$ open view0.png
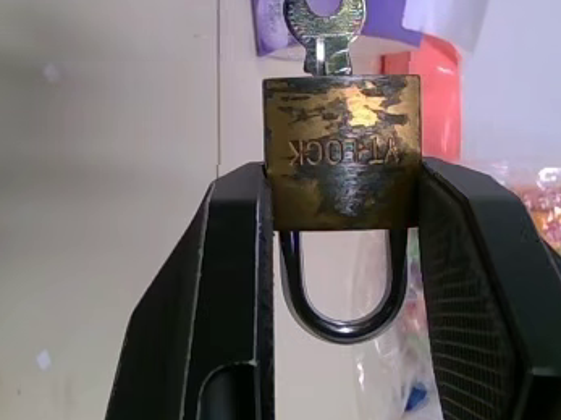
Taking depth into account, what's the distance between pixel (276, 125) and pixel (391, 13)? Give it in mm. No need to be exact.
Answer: approximately 227 millimetres
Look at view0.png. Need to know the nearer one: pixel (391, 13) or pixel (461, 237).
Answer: pixel (461, 237)
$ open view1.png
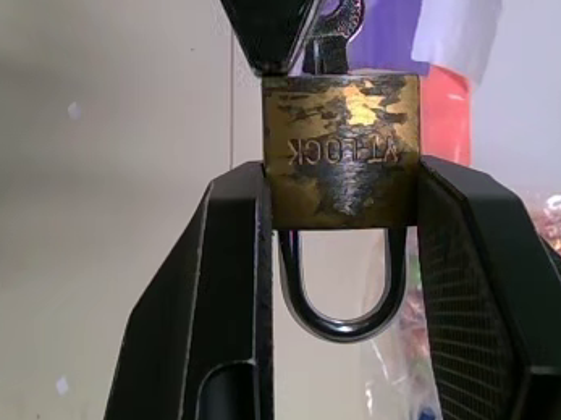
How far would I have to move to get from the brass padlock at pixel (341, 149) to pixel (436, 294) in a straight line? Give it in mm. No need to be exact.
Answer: approximately 25 millimetres
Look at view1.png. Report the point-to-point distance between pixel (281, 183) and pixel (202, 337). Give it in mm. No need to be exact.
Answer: approximately 37 millimetres
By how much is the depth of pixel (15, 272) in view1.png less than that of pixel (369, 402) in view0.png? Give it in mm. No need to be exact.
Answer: 230 millimetres
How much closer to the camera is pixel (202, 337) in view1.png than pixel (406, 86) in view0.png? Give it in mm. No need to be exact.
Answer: 34 millimetres
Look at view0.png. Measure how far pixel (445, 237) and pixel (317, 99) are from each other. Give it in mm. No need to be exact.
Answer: approximately 27 millimetres
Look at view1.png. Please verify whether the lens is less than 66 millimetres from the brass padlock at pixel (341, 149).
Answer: no
